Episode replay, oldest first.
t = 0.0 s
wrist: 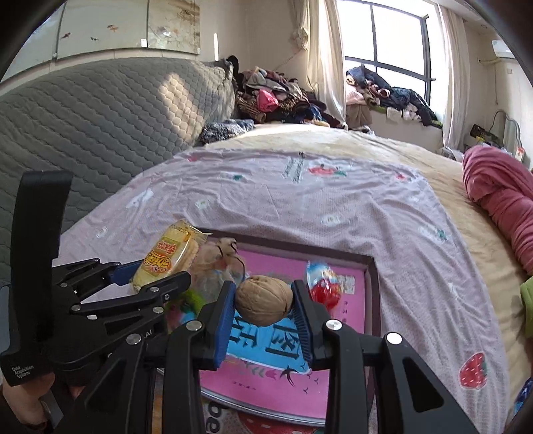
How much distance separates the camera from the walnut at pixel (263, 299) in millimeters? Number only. 99
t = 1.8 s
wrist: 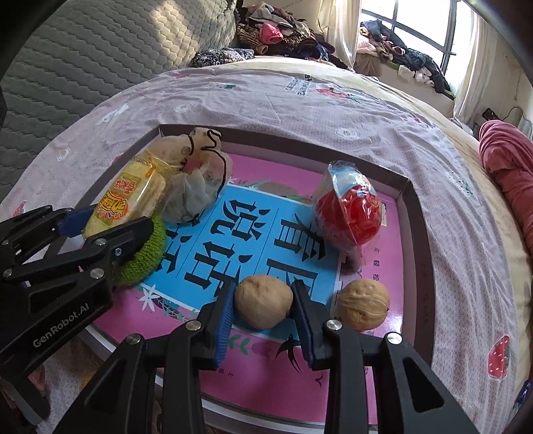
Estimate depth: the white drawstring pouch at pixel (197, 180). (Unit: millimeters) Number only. 151
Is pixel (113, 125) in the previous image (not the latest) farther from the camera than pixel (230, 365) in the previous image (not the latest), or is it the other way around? pixel (113, 125) in the previous image (not the latest)
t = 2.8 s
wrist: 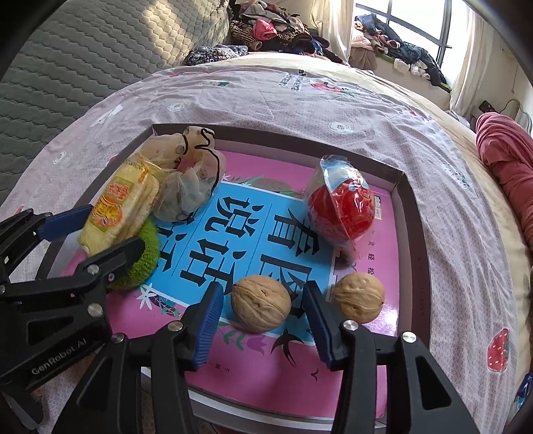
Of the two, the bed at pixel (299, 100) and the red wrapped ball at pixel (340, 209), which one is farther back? bed
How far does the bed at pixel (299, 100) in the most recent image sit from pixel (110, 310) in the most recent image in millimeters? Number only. 387
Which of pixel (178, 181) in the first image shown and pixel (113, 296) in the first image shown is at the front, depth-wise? pixel (113, 296) in the first image shown
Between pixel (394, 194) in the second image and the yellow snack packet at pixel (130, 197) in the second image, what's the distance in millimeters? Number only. 240
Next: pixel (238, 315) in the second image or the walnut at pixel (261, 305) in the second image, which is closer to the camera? walnut at pixel (261, 305) in the second image
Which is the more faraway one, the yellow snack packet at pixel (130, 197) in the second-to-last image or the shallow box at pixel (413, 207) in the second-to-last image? shallow box
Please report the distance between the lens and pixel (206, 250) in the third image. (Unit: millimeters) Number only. 146
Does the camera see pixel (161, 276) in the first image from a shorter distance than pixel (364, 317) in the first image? Yes
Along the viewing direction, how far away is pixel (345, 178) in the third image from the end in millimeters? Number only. 529
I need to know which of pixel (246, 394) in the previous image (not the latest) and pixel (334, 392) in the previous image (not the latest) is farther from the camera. pixel (246, 394) in the previous image (not the latest)
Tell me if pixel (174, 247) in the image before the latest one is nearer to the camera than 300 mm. Yes
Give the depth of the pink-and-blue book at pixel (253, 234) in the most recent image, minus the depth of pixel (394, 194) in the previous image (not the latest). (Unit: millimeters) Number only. -27
